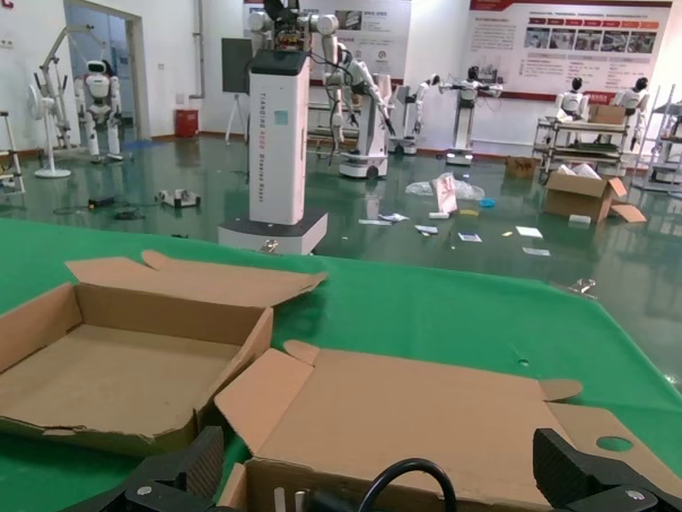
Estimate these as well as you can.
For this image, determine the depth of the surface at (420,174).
233 inches
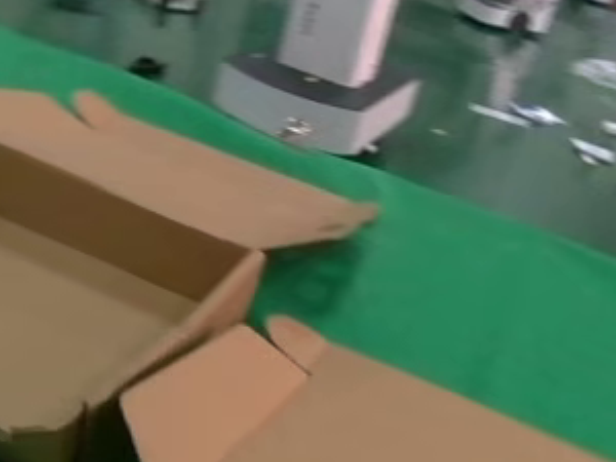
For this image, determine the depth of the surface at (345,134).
98 inches
